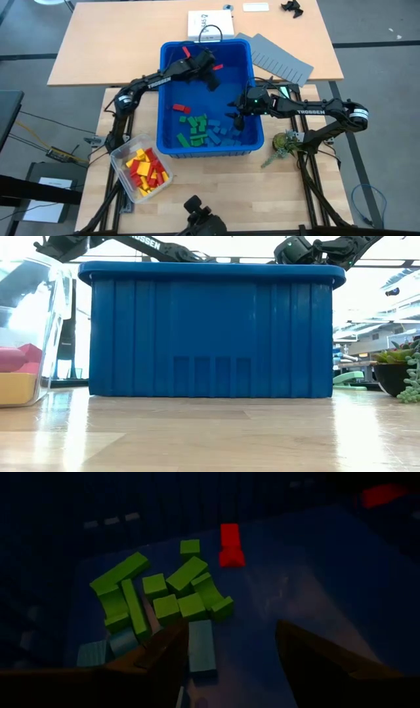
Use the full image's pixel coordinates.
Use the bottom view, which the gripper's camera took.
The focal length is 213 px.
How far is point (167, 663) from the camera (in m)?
0.072
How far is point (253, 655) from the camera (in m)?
0.258
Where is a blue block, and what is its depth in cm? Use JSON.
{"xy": [201, 643], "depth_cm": 23.7}
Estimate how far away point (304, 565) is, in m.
0.342
